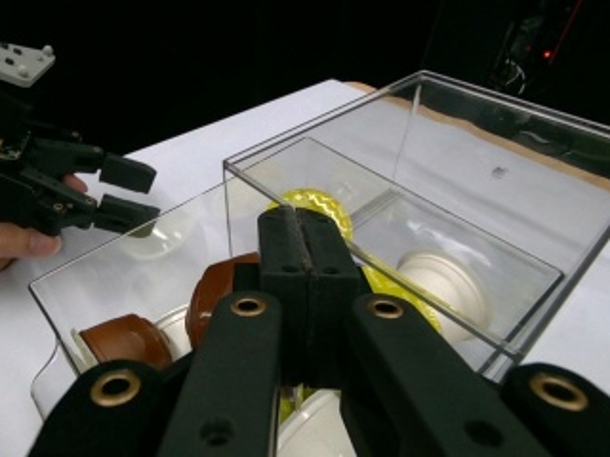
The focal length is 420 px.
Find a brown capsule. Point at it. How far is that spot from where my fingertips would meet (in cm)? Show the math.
Where the fingertips would meet: at (291, 252), depth ≈ 11.2 cm
Brown capsule: at (126, 337), depth ≈ 18.3 cm
Forward = object depth − fingertip depth = 18.3 − 11.2 = 7.1 cm
Right of the fingertips ≈ -6.7 cm
Down from the fingertips ≈ 4.2 cm
Distance = √(forward² + right² + down²) = √(7.1² + (-6.7)² + 4.2²) = 10.6 cm
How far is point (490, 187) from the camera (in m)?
0.307
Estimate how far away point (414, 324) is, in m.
0.068
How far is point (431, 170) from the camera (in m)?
0.339
